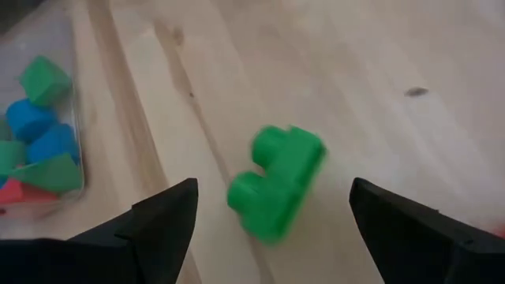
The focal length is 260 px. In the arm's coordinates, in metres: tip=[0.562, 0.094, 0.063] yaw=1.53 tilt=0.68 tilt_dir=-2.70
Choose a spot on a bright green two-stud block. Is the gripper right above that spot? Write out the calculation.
Bright green two-stud block: at (278, 181)
Going straight down, the gripper lands at: (289, 189)
Gap right in the image: about -0.006 m
Gap up in the image: about 0.004 m
Image right, in the arm's axes = (cos(yaw), sin(yaw)) = (cos(1.53), sin(1.53)) = (0.041, 0.999)
Image up, in the arm's axes = (-sin(yaw), cos(yaw)) = (-0.999, 0.041)
Move = gap right * image right + gap up * image up = -0.006 * (0.041, 0.999) + 0.004 * (-0.999, 0.041) = (-0.004, -0.006) m
Target = tip + move = (0.562, 0.094) + (-0.004, -0.006) = (0.558, 0.088) m
Distance to move = sqrt((-0.004)^2 + (-0.006)^2) = 0.007 m
Lined up (within 0.02 m)? 0.007 < 0.02, so yes
